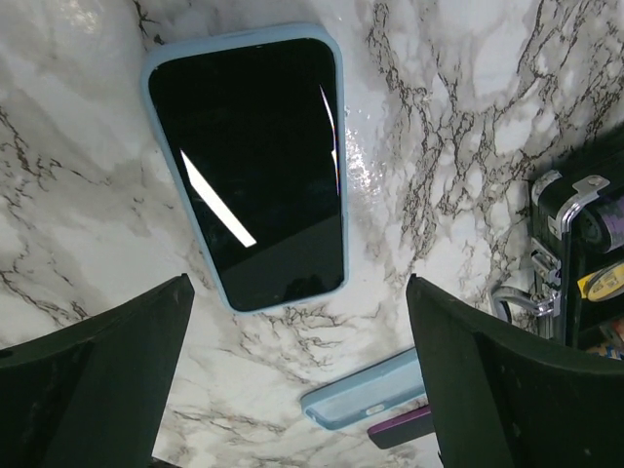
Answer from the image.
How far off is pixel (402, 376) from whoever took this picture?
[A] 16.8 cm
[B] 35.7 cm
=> B
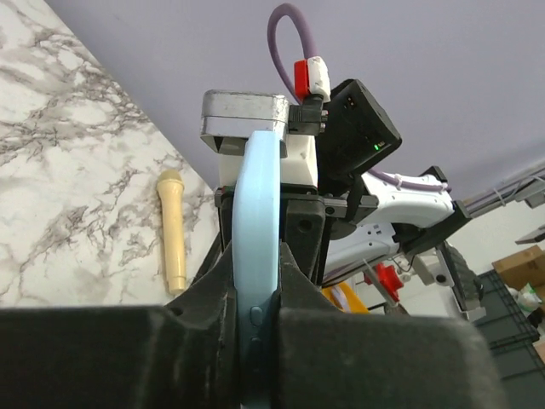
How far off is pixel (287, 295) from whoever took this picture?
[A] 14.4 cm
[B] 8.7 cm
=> B
